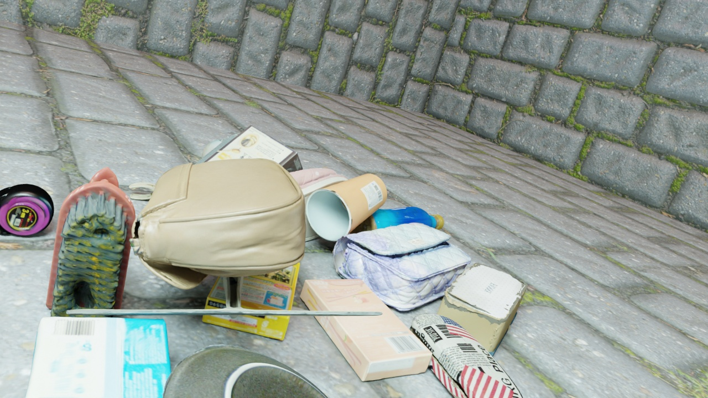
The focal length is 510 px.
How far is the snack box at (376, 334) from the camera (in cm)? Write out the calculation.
Endpoints: (312, 279), (406, 375)
Real size ≈ 15.3 cm
Size in the image = sqrt((406 - 312)^2 + (375 - 279)^2) = 134 px
Depth = focal length * real size / size in the image = 510 * 15.3 / 134 = 58.2 cm
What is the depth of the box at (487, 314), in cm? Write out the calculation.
Endpoints: (507, 273), (471, 335)
Real size ≈ 9.6 cm
Size in the image = sqrt((507 - 471)^2 + (335 - 273)^2) = 72 px
Depth = focal length * real size / size in the image = 510 * 9.6 / 72 = 68.0 cm
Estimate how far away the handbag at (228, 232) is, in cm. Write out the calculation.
Endpoints: (135, 223), (305, 223)
Real size ≈ 16.4 cm
Size in the image = 305 - 135 = 170 px
Depth = focal length * real size / size in the image = 510 * 16.4 / 170 = 49.2 cm
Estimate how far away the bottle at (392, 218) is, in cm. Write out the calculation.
Endpoints: (355, 228), (444, 224)
Real size ≈ 15.6 cm
Size in the image = sqrt((444 - 355)^2 + (228 - 224)^2) = 89 px
Depth = focal length * real size / size in the image = 510 * 15.6 / 89 = 89.4 cm
